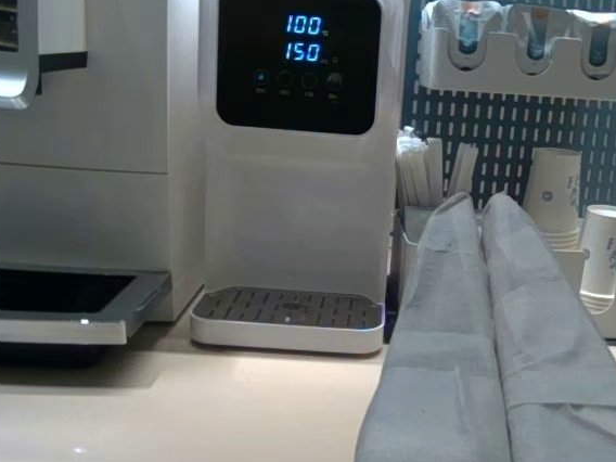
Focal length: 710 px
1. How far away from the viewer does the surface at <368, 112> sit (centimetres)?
65.2 cm
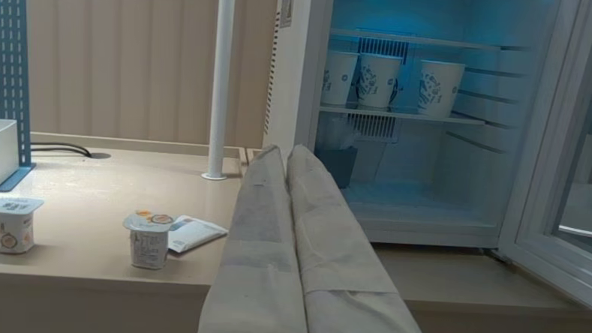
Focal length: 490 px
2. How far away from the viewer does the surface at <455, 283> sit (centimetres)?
71.4 cm
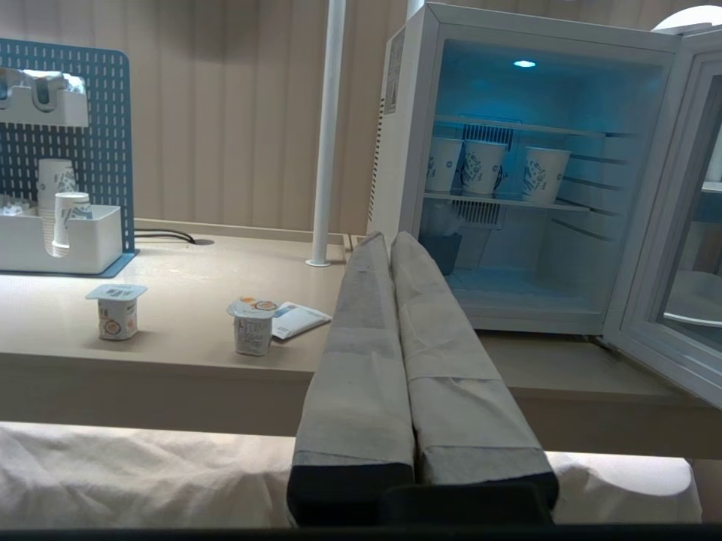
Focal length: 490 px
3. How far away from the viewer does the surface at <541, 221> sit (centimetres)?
95.8 cm
